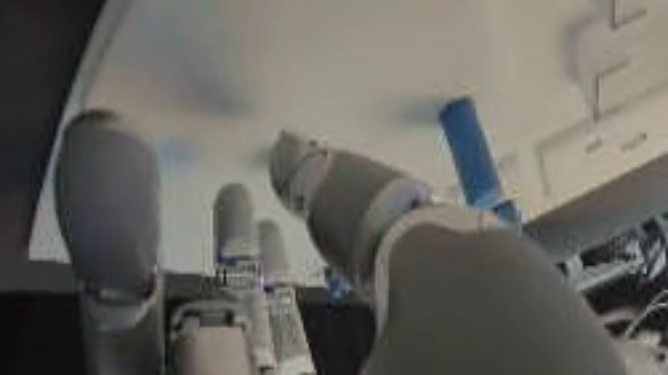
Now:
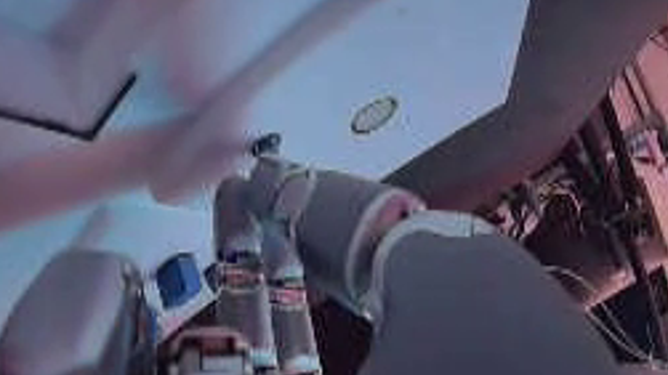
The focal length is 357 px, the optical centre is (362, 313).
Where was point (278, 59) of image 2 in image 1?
[624, 107]
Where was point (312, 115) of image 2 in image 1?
[615, 135]
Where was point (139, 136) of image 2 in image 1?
[563, 122]
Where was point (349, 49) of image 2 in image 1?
[644, 108]
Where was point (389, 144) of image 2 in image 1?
[624, 160]
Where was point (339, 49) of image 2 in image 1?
[641, 107]
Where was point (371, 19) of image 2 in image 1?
[656, 97]
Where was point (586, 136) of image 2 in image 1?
out of view
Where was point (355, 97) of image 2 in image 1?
[632, 130]
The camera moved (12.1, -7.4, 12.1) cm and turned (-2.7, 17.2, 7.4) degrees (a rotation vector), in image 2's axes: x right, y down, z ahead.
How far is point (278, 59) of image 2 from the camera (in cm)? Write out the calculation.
In image 1: (624, 107)
Lens distortion: too large to triangulate
Depth ≈ 9.6 cm
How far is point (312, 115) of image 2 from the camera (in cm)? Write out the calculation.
In image 1: (615, 135)
Lens distortion: too large to triangulate
Depth ≈ 13.1 cm
